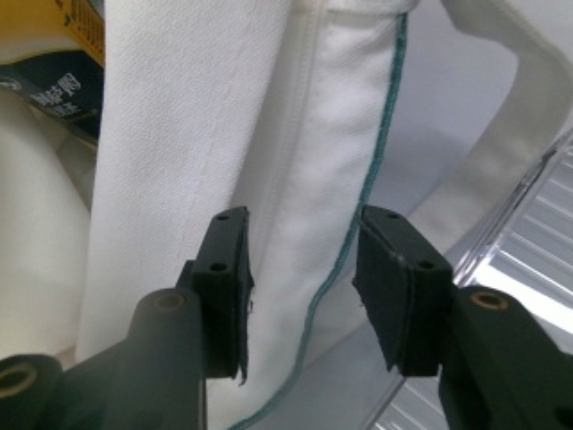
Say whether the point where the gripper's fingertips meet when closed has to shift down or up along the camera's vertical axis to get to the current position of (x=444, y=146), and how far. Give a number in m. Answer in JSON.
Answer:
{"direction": "up", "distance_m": 0.041}

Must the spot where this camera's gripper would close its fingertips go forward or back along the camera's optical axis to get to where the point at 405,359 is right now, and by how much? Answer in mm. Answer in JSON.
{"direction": "back", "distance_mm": 36}

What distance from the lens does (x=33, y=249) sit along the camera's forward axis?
0.619 feet

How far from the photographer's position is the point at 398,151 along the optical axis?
0.20 meters

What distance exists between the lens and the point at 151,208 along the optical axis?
93 millimetres

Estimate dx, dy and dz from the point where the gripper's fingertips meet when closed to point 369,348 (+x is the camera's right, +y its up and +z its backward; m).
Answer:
(0.035, -0.056, -0.071)

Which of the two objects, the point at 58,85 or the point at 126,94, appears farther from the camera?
the point at 58,85

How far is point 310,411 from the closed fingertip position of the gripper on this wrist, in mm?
111

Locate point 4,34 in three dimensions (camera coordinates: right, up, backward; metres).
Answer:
(-0.094, 0.060, -0.124)

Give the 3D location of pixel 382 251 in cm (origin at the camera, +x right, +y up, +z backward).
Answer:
(2.1, -0.8, -8.5)

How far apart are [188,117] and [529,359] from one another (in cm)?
7.8

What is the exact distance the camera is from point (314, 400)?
184 millimetres

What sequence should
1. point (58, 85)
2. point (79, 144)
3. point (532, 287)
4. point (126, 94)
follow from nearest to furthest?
point (126, 94) → point (58, 85) → point (532, 287) → point (79, 144)

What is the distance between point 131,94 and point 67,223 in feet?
0.45

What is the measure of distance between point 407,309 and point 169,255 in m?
0.06

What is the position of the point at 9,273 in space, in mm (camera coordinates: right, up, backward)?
(-137, -29, -186)

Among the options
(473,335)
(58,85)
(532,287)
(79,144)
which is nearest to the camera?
(473,335)

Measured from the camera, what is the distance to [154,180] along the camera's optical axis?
9.1cm

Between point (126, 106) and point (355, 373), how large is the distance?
154mm

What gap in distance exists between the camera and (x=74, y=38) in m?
0.15

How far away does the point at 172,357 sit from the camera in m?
0.05

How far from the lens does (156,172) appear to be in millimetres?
91

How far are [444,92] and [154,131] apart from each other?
0.553ft

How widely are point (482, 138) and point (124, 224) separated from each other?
0.554ft

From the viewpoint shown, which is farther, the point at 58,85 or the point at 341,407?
the point at 341,407

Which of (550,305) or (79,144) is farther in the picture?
(79,144)

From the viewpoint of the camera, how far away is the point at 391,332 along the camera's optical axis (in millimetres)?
81
